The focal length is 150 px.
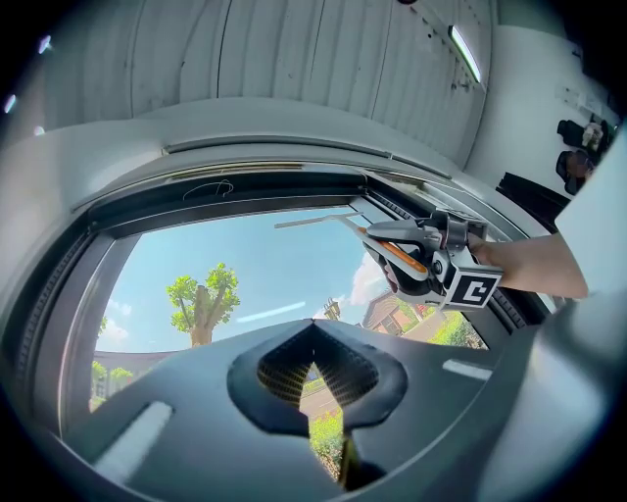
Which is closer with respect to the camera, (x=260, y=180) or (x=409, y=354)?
(x=409, y=354)

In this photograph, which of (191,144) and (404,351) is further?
(191,144)

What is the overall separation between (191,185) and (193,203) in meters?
0.040

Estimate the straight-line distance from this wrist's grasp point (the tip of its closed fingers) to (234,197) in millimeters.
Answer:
283

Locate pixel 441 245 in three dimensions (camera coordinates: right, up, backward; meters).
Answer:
(0.167, 0.003, -0.158)

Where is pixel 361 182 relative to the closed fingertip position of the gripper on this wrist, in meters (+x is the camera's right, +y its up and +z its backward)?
(0.138, 0.249, -0.303)

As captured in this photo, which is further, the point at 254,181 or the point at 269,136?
the point at 269,136

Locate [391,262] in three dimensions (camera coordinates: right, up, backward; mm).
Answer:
(107, -20, -189)

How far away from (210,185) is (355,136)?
3.887 feet

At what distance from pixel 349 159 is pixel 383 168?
12.8 centimetres

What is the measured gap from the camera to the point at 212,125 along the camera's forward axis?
24.02 inches

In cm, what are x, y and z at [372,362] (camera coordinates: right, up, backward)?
(2.7, -5.3, -5.5)

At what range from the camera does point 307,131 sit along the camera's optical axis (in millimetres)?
839

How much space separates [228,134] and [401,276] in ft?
3.428

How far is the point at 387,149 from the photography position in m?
1.132

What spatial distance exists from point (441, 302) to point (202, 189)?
1.435 feet

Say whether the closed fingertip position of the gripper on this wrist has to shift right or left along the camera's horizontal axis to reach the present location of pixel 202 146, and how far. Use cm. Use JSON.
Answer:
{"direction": "left", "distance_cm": 63.8}

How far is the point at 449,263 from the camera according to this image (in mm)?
126

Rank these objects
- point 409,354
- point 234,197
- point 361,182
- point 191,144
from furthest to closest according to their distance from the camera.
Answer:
point 191,144 > point 361,182 > point 234,197 > point 409,354

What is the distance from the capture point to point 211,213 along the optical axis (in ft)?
0.963

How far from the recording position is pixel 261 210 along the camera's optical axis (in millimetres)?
369

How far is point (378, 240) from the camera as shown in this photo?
20.7cm

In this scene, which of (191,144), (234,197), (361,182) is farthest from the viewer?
(191,144)

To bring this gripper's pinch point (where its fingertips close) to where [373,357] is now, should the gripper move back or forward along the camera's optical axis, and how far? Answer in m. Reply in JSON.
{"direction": "back", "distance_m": 0.052}

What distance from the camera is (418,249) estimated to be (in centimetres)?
18.7

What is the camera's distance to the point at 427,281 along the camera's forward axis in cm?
15.6

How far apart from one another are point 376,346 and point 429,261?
0.164 meters
